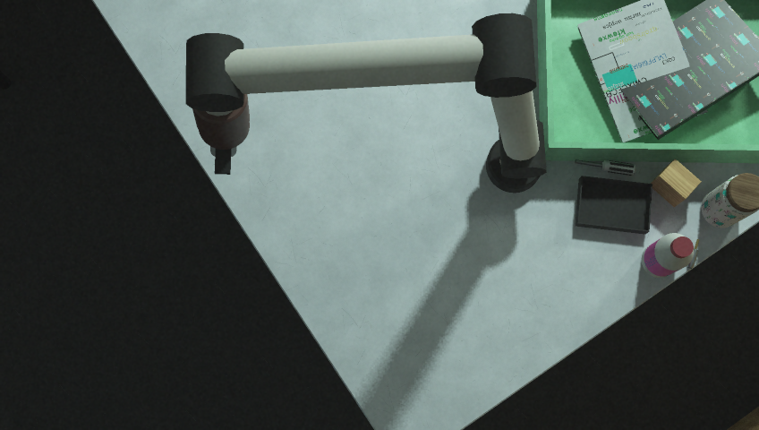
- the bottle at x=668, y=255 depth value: 1.44 meters
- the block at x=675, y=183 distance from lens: 1.50 meters
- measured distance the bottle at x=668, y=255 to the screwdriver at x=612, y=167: 0.19 meters
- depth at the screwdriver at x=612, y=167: 1.55 meters
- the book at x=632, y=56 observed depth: 1.56 meters
